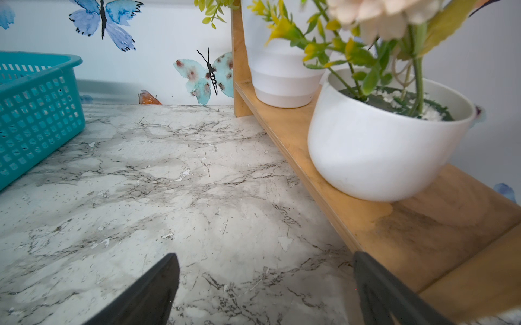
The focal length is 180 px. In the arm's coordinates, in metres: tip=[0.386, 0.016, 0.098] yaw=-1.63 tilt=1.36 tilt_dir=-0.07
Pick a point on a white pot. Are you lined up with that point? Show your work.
White pot: pixel (378, 153)
Going straight down, the gripper lands at: (257, 316)
Error right in the picture ≈ 0.073 m
Error up in the picture ≈ 0.053 m
Picture right, in the arm's axes = (cos(yaw), sin(yaw)) = (cos(-1.63), sin(-1.63)) = (-0.059, -0.998)
Picture up, in the arm's axes = (-sin(yaw), cos(yaw)) = (0.998, -0.059)
Move = error right * picture right + error up * picture up = 0.073 * (-0.059, -0.998) + 0.053 * (0.998, -0.059) = (0.049, -0.076) m
New position = tip + move = (0.386, 0.016) + (0.049, -0.076) = (0.435, -0.060) m
Distance to move = sqrt(0.049^2 + (-0.076)^2) = 0.090 m
Lined up (within 0.02 m)? 0.090 >= 0.02, so no
